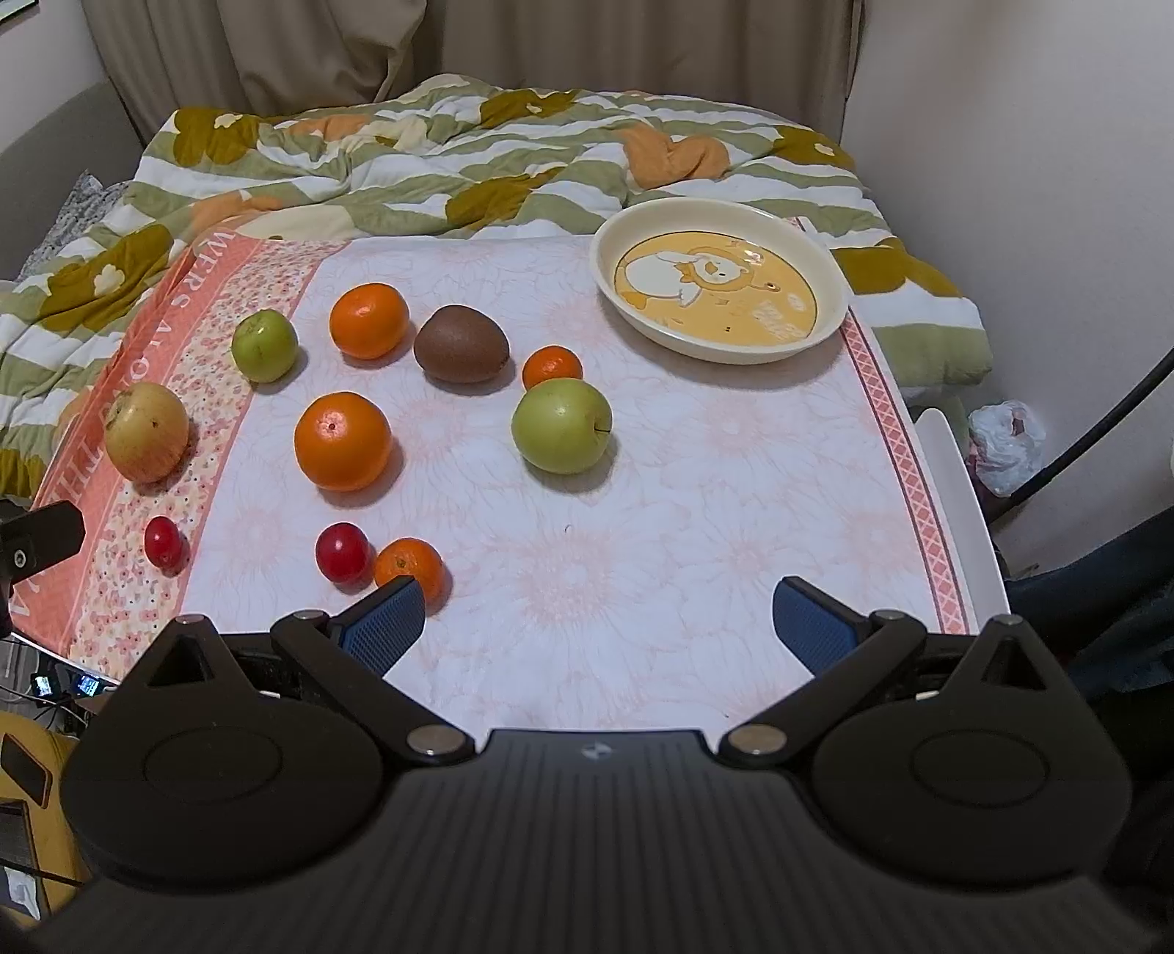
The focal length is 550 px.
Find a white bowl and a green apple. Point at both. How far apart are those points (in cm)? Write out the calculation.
White bowl: pixel (662, 216), depth ≈ 44.2 cm
Green apple: pixel (560, 425), depth ≈ 28.8 cm
Gap in the image plane ≈ 20.5 cm
Depth gap = 44.2 − 28.8 = 15.4 cm
Total distance = √(gap in the image plane² + depth gap²) = √(20.5² + 15.4²) = 25.6 cm
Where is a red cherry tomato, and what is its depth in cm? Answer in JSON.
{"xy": [344, 551], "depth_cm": 26.0}
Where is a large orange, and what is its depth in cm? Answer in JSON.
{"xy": [340, 435], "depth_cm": 27.9}
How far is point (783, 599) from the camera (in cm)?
13.0
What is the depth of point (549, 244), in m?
0.452
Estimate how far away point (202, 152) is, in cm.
81.9
